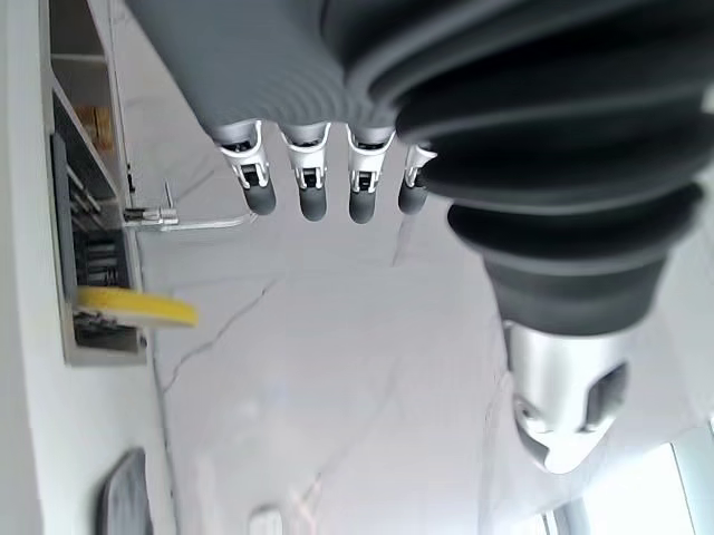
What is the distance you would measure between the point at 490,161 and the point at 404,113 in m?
0.02

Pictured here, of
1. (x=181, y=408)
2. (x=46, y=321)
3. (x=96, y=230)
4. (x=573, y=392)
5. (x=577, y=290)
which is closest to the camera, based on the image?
(x=577, y=290)

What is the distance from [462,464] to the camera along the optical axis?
921 millimetres

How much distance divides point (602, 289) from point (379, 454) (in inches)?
32.70

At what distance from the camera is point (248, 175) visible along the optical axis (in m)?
0.16

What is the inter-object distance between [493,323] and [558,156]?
1046 millimetres

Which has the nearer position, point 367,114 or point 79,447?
point 367,114

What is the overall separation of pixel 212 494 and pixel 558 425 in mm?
748

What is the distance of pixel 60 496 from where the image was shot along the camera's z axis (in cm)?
26.4

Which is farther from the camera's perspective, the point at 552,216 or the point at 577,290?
the point at 577,290

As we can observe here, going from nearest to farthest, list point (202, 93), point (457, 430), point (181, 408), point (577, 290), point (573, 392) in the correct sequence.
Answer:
point (202, 93) < point (577, 290) < point (573, 392) < point (181, 408) < point (457, 430)

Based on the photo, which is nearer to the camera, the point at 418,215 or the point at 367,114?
the point at 367,114

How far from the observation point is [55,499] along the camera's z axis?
0.26 metres

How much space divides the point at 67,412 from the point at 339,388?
2.016 feet

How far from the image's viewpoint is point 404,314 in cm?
95.0

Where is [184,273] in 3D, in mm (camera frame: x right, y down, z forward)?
(-407, -33, 797)

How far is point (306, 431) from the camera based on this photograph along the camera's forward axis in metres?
0.82

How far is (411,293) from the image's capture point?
0.97 m

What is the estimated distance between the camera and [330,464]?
2.703ft

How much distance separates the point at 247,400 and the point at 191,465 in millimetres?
162

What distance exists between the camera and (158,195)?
81.0 cm

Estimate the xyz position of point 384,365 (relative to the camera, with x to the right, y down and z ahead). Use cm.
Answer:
(5.3, 20.0, 90.6)

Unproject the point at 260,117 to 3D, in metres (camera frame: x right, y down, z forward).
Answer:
(-0.024, -0.040, 0.081)
